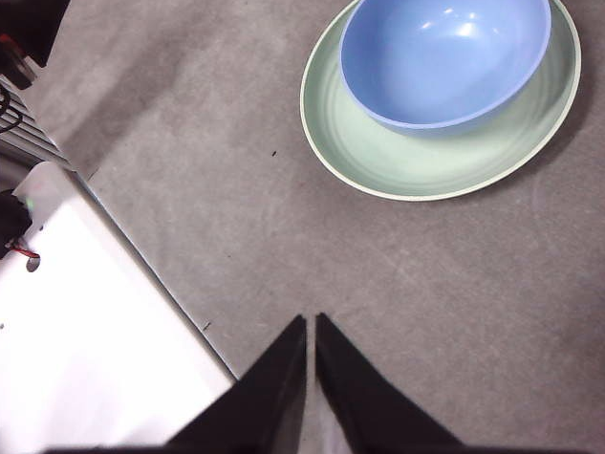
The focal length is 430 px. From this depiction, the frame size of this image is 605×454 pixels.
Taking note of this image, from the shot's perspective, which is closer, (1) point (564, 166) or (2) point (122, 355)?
(1) point (564, 166)

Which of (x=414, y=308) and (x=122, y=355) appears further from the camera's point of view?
(x=122, y=355)

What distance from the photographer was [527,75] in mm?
255

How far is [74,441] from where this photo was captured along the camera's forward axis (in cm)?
37.1

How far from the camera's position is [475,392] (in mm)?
270

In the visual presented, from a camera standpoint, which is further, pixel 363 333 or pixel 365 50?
pixel 365 50

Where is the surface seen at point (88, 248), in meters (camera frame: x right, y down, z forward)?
(-0.208, 0.021, 0.425)

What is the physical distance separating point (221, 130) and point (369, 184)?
0.544 ft

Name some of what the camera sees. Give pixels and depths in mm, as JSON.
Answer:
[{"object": "plate", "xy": [416, 160], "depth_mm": 324}, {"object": "bowl", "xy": [444, 56], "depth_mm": 338}]

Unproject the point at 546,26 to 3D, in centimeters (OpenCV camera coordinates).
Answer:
(14.9, -12.3, 26.1)

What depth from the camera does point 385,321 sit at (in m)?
0.303

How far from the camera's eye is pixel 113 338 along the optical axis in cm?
38.5

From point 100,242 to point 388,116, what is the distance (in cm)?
29.5

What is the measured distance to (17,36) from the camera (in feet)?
1.167

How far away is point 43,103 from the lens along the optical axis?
522 millimetres

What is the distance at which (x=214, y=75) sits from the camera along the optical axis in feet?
1.415

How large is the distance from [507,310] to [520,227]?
0.056 metres

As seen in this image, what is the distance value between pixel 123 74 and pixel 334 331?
46.9 cm
